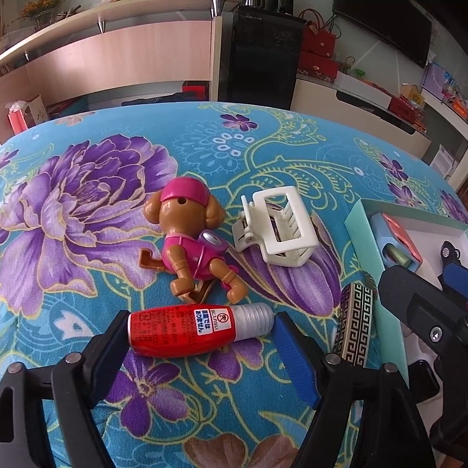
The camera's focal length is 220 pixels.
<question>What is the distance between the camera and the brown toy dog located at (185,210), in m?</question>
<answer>0.122m</answer>
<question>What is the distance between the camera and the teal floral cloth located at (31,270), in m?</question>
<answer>0.133m</answer>
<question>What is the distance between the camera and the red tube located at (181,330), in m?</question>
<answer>0.101m</answer>
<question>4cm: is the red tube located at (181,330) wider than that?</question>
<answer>No</answer>
